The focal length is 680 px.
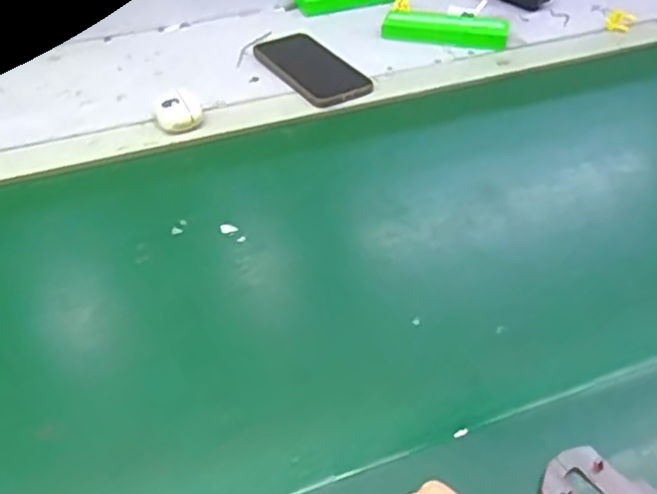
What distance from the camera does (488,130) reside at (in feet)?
2.201

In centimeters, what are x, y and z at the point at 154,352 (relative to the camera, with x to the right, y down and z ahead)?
(-13.1, 7.9, 50.9)

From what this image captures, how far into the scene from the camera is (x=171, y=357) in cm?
50.9

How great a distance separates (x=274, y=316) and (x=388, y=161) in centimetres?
20.3

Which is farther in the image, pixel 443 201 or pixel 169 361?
pixel 443 201

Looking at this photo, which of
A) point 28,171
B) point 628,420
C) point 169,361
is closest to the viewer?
point 628,420

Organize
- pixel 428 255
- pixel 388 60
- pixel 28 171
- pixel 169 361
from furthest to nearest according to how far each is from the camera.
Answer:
1. pixel 388 60
2. pixel 28 171
3. pixel 428 255
4. pixel 169 361

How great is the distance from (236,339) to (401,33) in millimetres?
482

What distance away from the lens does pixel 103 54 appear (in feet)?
2.733

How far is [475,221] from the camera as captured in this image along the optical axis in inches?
23.87

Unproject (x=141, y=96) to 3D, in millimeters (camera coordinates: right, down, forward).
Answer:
(-204, -165, 741)

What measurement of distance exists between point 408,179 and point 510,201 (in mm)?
96

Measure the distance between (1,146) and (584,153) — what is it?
1.882ft

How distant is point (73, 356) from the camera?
504 millimetres

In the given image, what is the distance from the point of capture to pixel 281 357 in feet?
1.674

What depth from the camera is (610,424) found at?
44.9cm

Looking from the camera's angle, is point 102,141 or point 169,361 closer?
point 169,361

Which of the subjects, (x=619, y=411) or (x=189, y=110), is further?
(x=189, y=110)

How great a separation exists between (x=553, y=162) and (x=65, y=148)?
18.74 inches

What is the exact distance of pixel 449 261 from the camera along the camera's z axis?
57.0 centimetres

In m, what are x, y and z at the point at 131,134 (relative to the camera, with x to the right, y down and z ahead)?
(-0.197, -0.112, 0.679)

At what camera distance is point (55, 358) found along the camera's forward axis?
1.651 ft

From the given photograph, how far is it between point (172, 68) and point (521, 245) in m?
0.455
